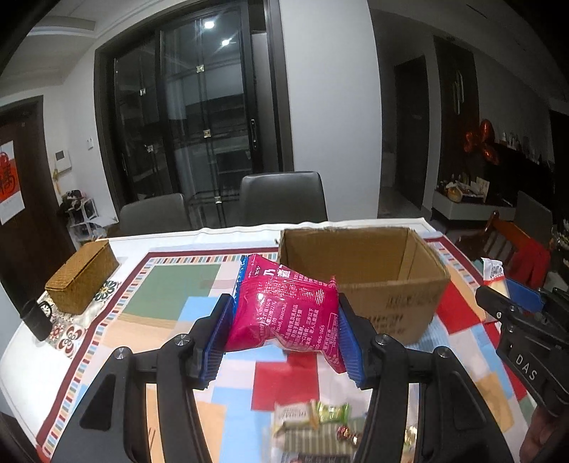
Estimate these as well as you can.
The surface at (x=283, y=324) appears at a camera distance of 3.5 inches.
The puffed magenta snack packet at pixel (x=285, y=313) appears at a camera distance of 3.5 inches.
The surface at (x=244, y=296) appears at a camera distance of 3.9 inches.
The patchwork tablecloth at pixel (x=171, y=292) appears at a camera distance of 18.3 inches.
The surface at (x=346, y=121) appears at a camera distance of 46.0 inches.
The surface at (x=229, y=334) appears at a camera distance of 3.6 inches.
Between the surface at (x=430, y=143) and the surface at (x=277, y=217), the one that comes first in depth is the surface at (x=277, y=217).
